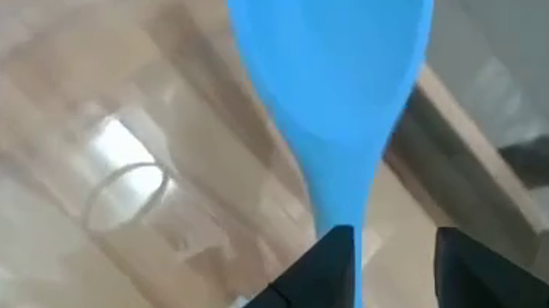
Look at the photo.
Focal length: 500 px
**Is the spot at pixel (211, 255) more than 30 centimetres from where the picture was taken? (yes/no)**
no

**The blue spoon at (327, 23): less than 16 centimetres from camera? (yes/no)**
yes

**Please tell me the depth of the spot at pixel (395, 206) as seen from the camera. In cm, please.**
21.1 centimetres

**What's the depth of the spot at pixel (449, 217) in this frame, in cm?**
21.4 centimetres

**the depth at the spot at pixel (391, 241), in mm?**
207 millimetres

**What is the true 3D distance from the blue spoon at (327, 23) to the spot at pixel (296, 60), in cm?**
1.2 centimetres

